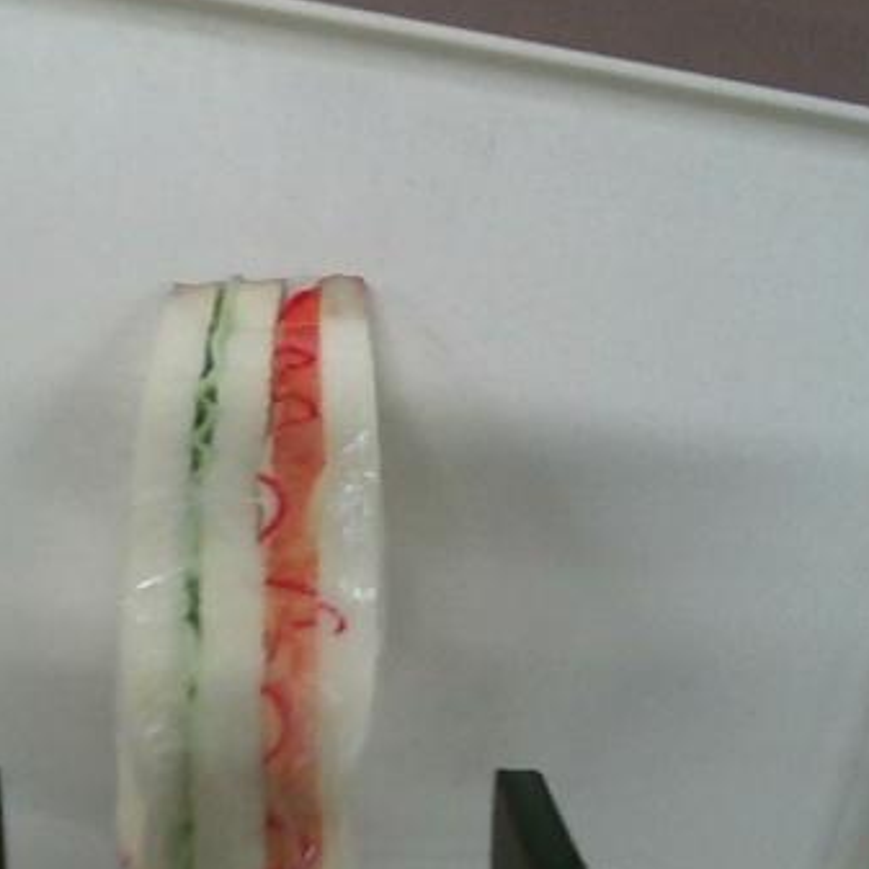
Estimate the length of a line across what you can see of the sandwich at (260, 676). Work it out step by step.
Real size ≈ 4.6 cm
Opposite edges: (117, 676), (375, 676)
Size in pixels = 375 − 117 = 258 px
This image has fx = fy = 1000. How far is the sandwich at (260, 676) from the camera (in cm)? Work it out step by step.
Depth = focal length × real size / size in pixels = 1000 × 4.6 / 258 = 17.8 cm
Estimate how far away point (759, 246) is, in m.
0.243
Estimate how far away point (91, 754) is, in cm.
27.0
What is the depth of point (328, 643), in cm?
17.8
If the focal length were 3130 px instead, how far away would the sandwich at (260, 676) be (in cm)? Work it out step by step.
Depth = focal length × real size / size in pixels = 3130 × 4.6 / 258 = 55.8 cm
